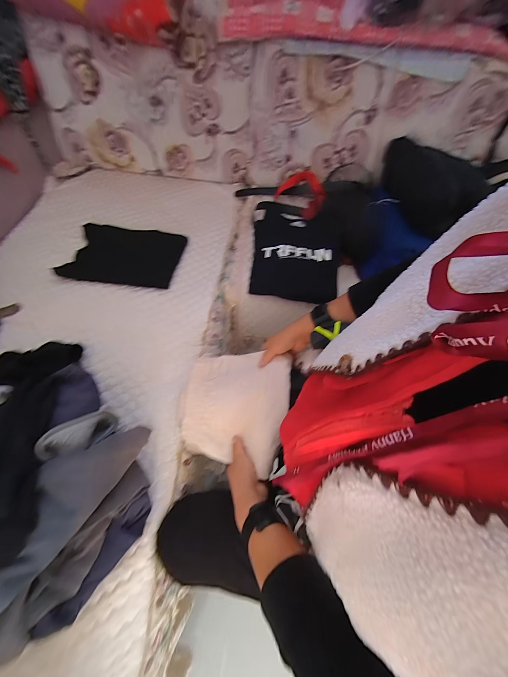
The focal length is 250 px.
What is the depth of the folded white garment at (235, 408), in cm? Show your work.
Edges: (259, 351), (260, 479)
Actual span ~ 25.4 cm
Apparent span = sqrt((260 - 259)**2 + (479 - 351)**2) = 128 px
Distance = focal length * actual span / apparent span = 250 * 25.4 / 128 = 49.6 cm
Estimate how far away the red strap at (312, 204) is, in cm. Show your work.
Edges: (279, 186), (319, 210)
Actual span ~ 17.3 cm
Apparent span = sqrt((319 - 279)**2 + (210 - 186)**2) = 47 px
Distance = focal length * actual span / apparent span = 250 * 17.3 / 47 = 92.0 cm
